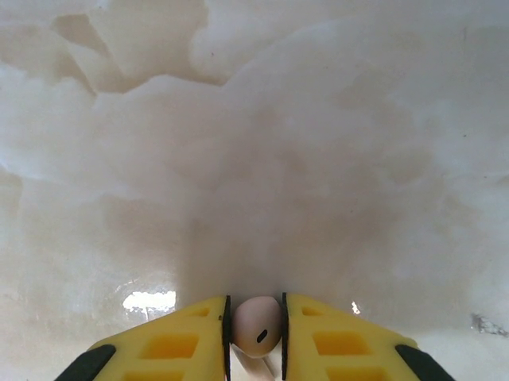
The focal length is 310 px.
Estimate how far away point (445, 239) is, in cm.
8.8
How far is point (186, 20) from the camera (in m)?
0.080
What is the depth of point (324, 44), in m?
0.080
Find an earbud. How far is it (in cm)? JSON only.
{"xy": [257, 321], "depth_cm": 8.6}
